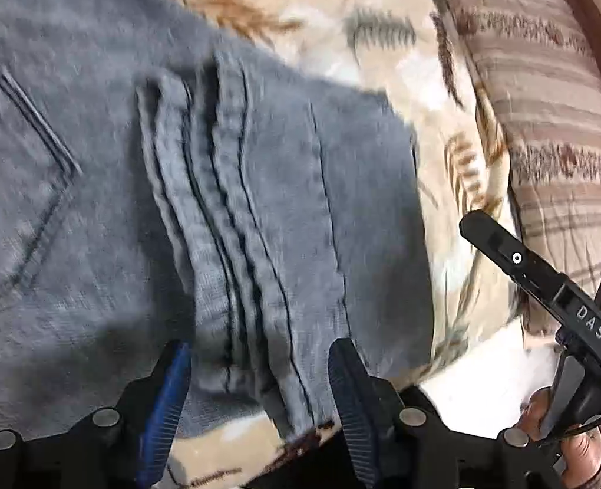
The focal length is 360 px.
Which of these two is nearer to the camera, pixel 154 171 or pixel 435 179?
pixel 154 171

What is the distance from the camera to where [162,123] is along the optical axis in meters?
0.146

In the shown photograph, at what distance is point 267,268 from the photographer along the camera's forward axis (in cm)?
15.4

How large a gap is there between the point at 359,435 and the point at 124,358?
0.301ft

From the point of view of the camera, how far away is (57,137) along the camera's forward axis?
0.120 meters

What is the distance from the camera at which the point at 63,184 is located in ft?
0.394

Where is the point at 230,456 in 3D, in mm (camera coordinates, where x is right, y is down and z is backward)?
(-35, 113, -166)

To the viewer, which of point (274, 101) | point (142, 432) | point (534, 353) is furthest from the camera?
point (534, 353)

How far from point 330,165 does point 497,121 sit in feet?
1.387

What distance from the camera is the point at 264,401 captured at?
139 millimetres

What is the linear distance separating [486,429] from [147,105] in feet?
5.200

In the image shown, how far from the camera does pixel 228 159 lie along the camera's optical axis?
158mm

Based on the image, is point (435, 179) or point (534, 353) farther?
point (534, 353)

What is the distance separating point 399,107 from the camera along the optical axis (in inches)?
13.09

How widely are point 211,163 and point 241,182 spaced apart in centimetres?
1.6

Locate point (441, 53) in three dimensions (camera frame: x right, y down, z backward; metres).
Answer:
(0.218, -0.284, -0.460)

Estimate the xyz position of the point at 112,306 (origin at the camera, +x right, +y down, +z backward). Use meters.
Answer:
(-0.071, 0.023, -0.123)

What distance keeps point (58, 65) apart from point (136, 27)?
4.8cm

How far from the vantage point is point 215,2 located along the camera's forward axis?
0.216 m

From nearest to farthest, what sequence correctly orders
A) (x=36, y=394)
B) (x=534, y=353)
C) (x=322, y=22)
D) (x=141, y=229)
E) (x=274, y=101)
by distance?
(x=36, y=394)
(x=141, y=229)
(x=274, y=101)
(x=322, y=22)
(x=534, y=353)

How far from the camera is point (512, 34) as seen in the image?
1.559 feet

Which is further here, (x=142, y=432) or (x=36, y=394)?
(x=36, y=394)

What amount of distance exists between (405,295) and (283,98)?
0.444 feet
